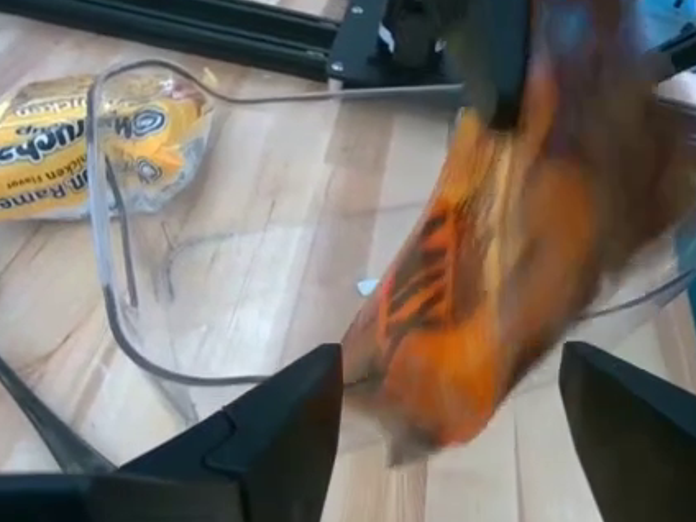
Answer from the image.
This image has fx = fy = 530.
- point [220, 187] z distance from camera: 13.9 inches.
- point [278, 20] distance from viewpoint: 18.8 inches.
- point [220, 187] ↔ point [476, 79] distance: 11.1 inches.
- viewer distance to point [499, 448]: 9.9 inches.
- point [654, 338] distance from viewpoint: 12.0 inches.
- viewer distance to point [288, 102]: 16.7 inches.
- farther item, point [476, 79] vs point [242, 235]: Point [242, 235].
